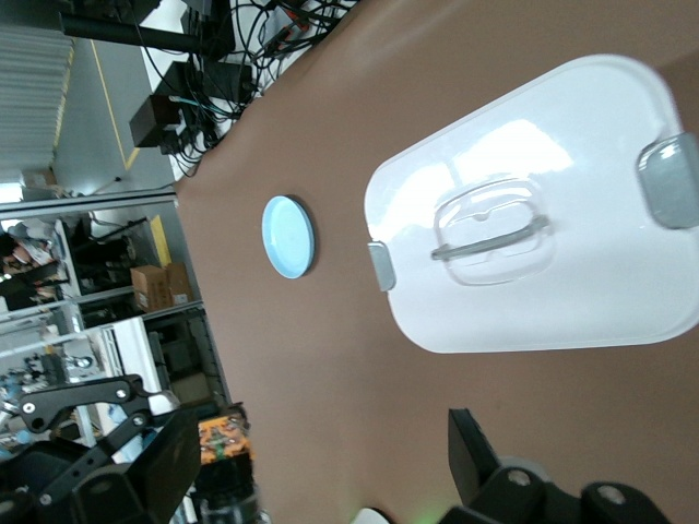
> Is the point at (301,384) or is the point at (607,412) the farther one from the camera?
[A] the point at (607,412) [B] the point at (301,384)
[B] the point at (301,384)
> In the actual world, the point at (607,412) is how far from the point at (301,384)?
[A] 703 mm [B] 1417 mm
[A] 703 mm
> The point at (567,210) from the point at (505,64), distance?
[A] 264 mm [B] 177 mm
[A] 264 mm
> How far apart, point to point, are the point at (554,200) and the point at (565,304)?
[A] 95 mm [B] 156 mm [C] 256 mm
[A] 95 mm
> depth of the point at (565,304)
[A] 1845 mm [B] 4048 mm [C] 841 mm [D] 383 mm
[D] 383 mm
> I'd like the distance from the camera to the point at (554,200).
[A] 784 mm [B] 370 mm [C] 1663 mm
[B] 370 mm
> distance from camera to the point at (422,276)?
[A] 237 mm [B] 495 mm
[B] 495 mm
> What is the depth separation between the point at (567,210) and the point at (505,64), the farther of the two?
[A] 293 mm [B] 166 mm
[B] 166 mm
